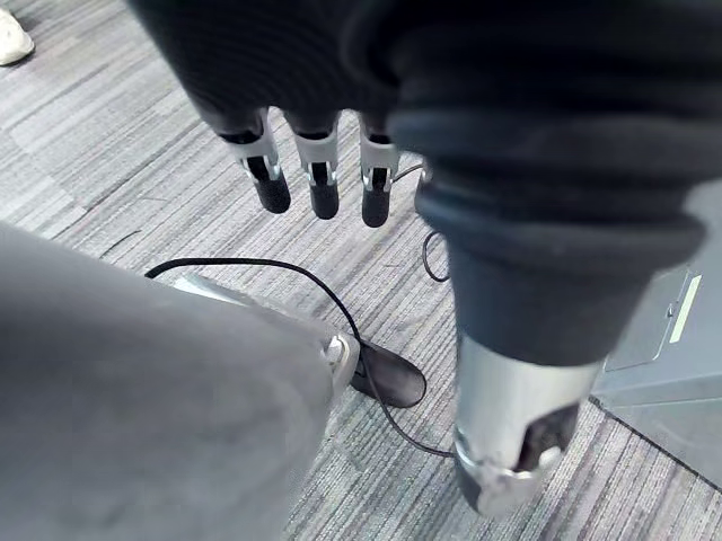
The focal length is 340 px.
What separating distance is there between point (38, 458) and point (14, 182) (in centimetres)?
76.5

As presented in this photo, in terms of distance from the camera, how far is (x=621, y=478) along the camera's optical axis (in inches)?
16.78

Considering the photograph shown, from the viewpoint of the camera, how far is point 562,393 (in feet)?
0.270

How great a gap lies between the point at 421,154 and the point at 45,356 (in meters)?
0.160

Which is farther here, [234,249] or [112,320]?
[234,249]

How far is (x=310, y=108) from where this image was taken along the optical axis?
0.243 ft

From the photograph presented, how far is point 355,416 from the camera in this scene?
1.508ft

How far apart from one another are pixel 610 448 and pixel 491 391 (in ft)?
1.602

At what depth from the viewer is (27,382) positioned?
12.3 centimetres

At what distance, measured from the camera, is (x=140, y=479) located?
146 millimetres

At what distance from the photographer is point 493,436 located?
0.312 feet

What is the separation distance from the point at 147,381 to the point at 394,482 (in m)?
0.368

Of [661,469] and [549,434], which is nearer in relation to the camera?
[549,434]

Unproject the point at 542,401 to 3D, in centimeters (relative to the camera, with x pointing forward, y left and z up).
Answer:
(8.2, -4.2, -2.9)

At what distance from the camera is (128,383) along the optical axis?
5.97 inches

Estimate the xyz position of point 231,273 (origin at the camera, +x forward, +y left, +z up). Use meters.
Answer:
(0.534, 0.216, 0.013)

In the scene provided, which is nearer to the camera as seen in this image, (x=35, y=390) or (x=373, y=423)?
(x=35, y=390)

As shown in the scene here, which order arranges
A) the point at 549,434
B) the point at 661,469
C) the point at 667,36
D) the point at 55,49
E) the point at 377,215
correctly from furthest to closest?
the point at 55,49 → the point at 661,469 → the point at 377,215 → the point at 549,434 → the point at 667,36

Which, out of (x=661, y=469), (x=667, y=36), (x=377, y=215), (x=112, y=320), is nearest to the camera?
(x=667, y=36)

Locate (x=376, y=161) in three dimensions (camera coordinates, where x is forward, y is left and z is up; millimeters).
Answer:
(169, -3, 59)

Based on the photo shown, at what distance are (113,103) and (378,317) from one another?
0.695 meters

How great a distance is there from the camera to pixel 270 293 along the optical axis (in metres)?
0.523

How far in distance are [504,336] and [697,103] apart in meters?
0.045
